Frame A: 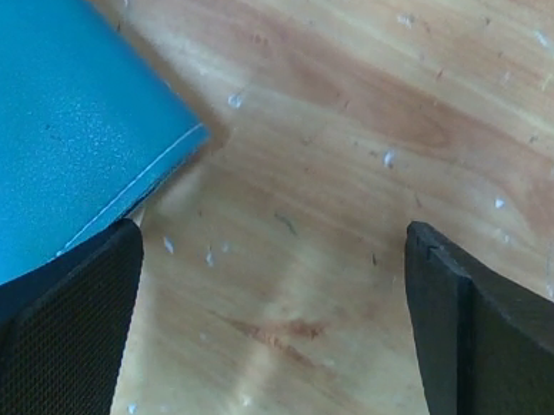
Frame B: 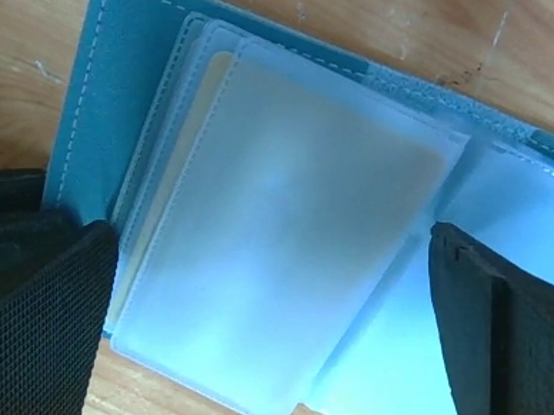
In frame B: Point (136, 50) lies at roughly 0.13 m from the camera.
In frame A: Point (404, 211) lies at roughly 0.15 m from the camera.
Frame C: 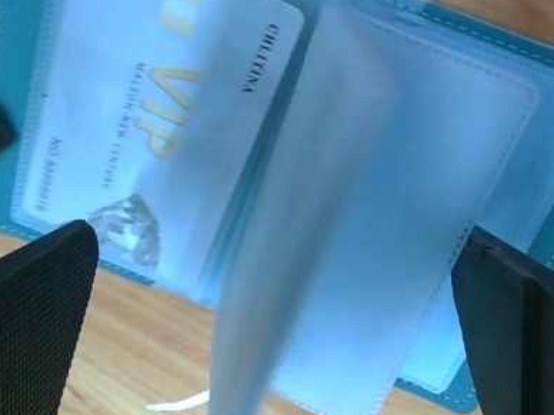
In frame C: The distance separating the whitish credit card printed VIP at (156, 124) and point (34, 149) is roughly 0.04 m.
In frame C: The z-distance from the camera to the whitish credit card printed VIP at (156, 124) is 0.16 m.
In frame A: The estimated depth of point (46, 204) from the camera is 0.15 m.
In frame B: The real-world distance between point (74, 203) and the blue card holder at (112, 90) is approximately 0.03 m.
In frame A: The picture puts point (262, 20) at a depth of 0.15 m.
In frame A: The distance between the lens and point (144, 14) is 0.15 m.
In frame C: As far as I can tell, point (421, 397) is 0.18 m from the camera.
